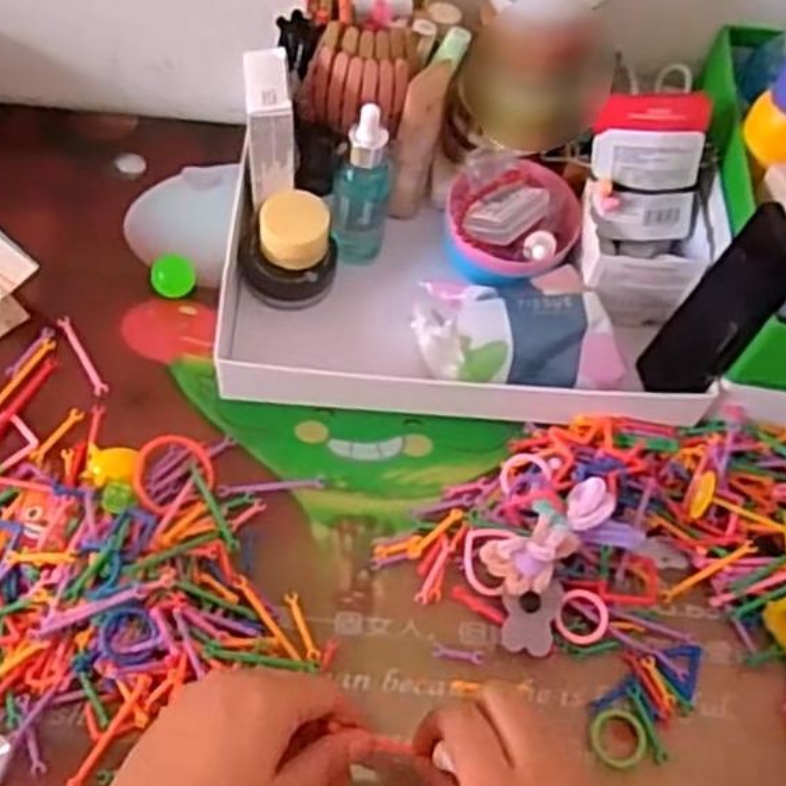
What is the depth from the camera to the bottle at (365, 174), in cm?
60.9
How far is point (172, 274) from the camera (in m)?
0.62
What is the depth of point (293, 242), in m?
0.59
